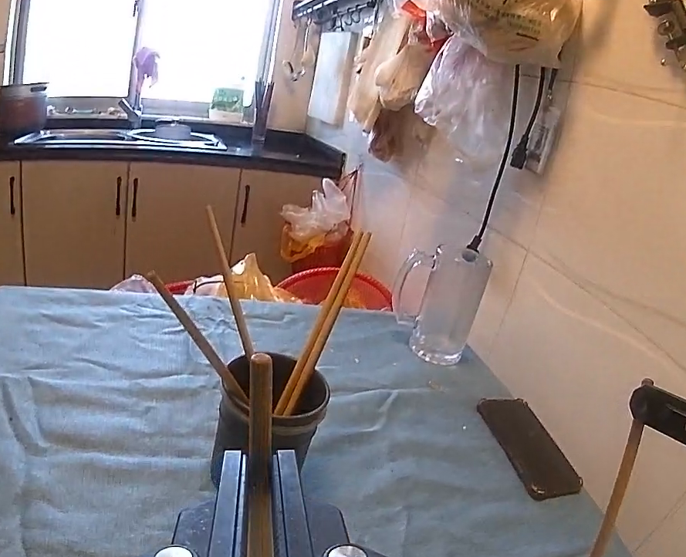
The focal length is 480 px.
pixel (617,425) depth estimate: 0.55 m
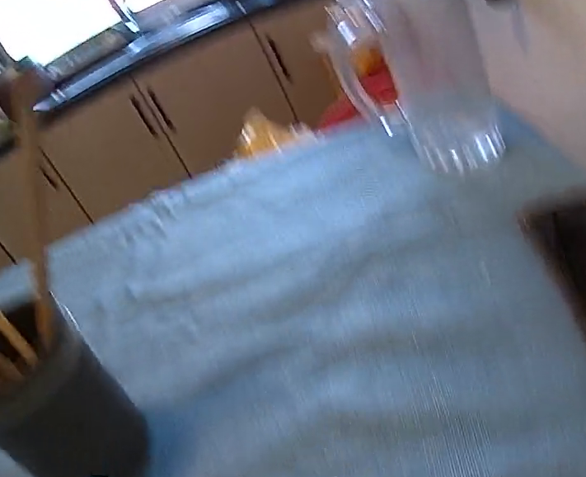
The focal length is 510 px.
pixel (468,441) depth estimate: 0.21 m
